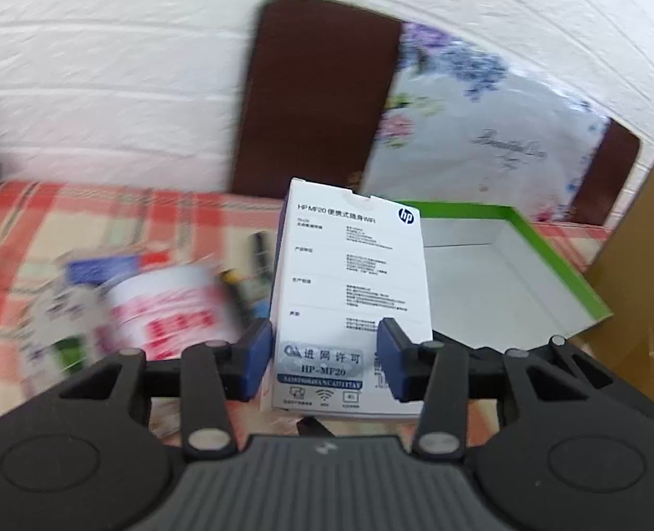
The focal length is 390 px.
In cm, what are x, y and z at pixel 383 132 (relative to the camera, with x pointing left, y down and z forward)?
(-6.8, -16.0, 44.9)

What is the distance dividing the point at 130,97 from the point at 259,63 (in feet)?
0.485

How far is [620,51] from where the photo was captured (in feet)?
1.540

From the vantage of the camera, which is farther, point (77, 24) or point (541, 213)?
point (541, 213)

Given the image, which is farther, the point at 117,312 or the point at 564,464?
the point at 117,312

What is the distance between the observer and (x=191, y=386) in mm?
79

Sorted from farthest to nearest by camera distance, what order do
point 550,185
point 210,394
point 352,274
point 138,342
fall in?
point 550,185 > point 138,342 > point 352,274 > point 210,394

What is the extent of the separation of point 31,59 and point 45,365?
0.330 m

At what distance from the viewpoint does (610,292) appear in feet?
1.254

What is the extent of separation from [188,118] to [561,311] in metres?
0.494

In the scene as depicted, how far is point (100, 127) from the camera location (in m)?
0.370

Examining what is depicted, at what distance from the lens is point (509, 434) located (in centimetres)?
6.2

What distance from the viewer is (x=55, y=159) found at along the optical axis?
373mm

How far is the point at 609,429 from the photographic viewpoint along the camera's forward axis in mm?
56

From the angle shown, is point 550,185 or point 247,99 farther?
point 550,185

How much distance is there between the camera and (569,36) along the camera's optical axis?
0.434 metres

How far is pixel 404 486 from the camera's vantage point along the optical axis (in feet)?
0.173

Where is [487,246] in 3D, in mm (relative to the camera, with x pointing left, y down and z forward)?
(-221, -24, 506)

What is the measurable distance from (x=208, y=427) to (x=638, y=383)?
455 mm

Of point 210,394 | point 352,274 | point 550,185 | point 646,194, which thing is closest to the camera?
point 210,394

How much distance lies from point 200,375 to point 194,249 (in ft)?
0.989

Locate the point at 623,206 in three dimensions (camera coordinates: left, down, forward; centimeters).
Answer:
(-73.2, -13.0, 74.8)

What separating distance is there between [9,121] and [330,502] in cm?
49.8
